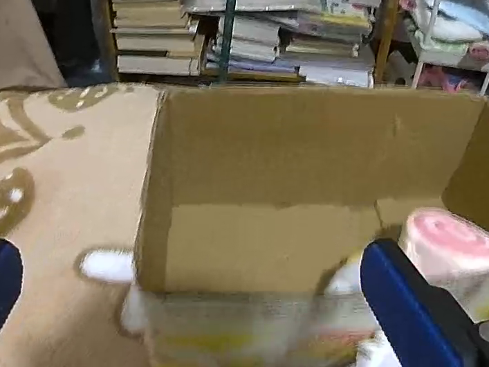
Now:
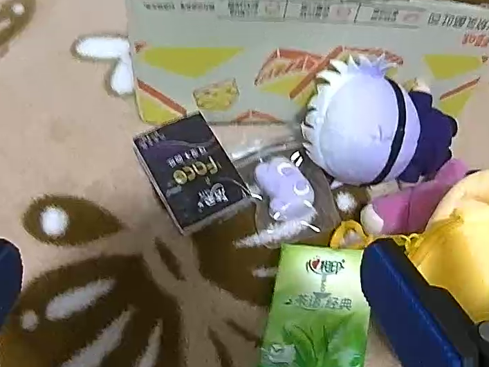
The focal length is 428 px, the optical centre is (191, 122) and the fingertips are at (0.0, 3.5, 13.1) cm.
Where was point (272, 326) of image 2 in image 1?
out of view
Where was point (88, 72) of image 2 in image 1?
[96, 298]
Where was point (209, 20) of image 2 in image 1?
[237, 317]
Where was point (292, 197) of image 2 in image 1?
out of view
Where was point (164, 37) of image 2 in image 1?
[185, 331]
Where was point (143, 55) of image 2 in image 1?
[162, 337]
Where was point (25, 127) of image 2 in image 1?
[27, 362]
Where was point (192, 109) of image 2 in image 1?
out of view
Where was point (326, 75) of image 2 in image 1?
[367, 345]
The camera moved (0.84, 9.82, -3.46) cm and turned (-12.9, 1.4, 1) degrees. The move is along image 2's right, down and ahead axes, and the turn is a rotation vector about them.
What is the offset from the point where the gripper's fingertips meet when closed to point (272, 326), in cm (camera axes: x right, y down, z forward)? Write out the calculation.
Match in image 1: out of view, so can't triangulate
Depth by eye: about 19.3 cm
Right of the camera: about 4.0 cm
Down from the camera: about 10.2 cm
Offset = (right, down, depth) - fingertips = (4.0, 10.2, 19.3) - (0.0, 3.5, 13.1) = (4.0, 6.7, 6.2) cm
If I closed now, would that point be between the fingertips? no
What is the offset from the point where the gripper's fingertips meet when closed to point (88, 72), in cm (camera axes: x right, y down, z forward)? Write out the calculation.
Match in image 1: (96, 298)
Lens distortion: too large to triangulate
Depth by eye: about 32.2 cm
Right of the camera: about -7.9 cm
Down from the camera: about -3.8 cm
Offset = (right, down, depth) - fingertips = (-7.9, -3.8, 32.2) - (0.0, 3.5, 13.1) = (-7.9, -7.3, 19.1) cm
If I closed now, would that point be between the fingertips? no
